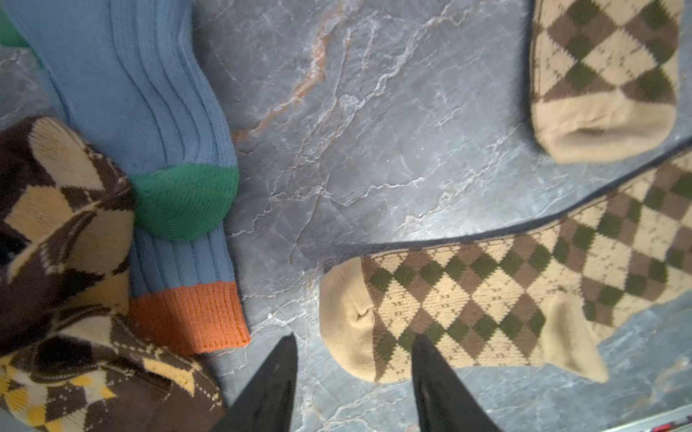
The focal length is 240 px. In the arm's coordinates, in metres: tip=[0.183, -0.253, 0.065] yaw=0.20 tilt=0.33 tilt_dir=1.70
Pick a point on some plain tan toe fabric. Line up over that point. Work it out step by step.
Plain tan toe fabric: at (347, 308)
Going straight down, the gripper lands at: (347, 294)
Error right in the picture ≈ 0.000 m
Error up in the picture ≈ -0.008 m
Picture right, in the arm's axes = (cos(yaw), sin(yaw)) = (cos(0.20), sin(0.20)) = (0.980, 0.199)
Picture up, in the arm's axes = (-sin(yaw), cos(yaw)) = (-0.199, 0.980)
Move = error right * picture right + error up * picture up = 0.000 * (0.980, 0.199) + (-0.008) * (-0.199, 0.980) = (0.002, -0.008) m
Goal = tip + move = (0.183, -0.253) + (0.002, -0.008) = (0.185, -0.261) m
Distance to move = sqrt(0.002^2 + (-0.008)^2) = 0.008 m
Lined up already (within 0.02 m)? 0.008 < 0.02, so yes
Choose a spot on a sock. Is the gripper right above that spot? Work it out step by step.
Sock: at (604, 48)
Going straight down, the gripper lands at: (347, 294)
Error right in the picture ≈ 0.132 m
Error up in the picture ≈ 0.124 m
Picture right, in the arm's axes = (cos(yaw), sin(yaw)) = (cos(0.20), sin(0.20)) = (0.980, 0.199)
Picture up, in the arm's axes = (-sin(yaw), cos(yaw)) = (-0.199, 0.980)
Move = error right * picture right + error up * picture up = 0.132 * (0.980, 0.199) + 0.124 * (-0.199, 0.980) = (0.105, 0.148) m
Goal = tip + move = (0.183, -0.253) + (0.105, 0.148) = (0.288, -0.105) m
Distance to move = sqrt(0.105^2 + 0.148^2) = 0.181 m
Lined up (within 0.02 m)? 0.181 >= 0.02, so no
